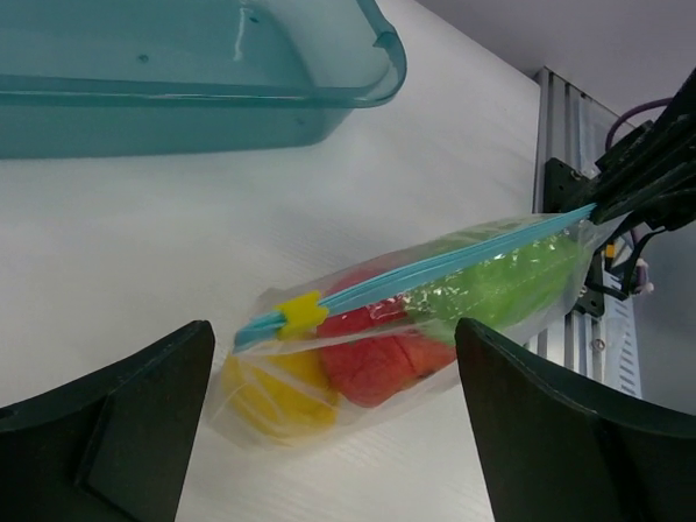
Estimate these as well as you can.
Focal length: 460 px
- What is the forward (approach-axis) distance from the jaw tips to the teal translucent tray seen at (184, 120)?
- 172 millimetres ahead.
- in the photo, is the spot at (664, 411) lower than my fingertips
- Yes.
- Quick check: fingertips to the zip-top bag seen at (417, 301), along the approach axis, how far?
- 17 millimetres more.
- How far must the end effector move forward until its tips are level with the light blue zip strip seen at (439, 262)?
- 23 millimetres along the approach axis.
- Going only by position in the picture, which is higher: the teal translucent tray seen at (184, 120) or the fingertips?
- In the picture, the teal translucent tray seen at (184, 120) appears higher than the fingertips.
